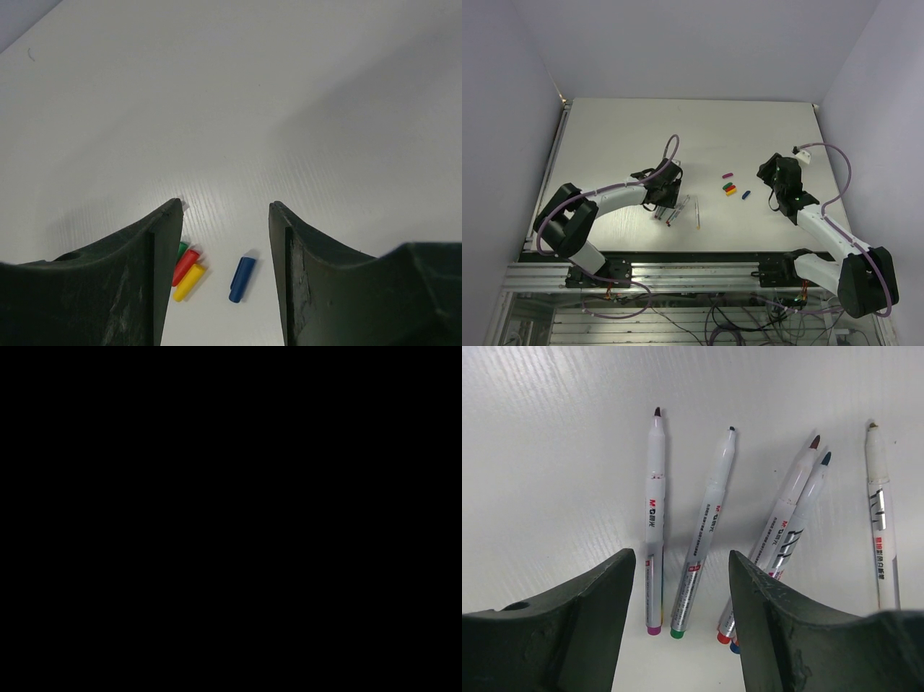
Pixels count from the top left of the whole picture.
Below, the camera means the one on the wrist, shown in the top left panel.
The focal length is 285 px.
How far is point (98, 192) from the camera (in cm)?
35.0
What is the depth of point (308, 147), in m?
0.255
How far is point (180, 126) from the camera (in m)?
0.316
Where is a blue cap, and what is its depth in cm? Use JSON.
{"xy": [241, 278], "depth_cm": 24.9}
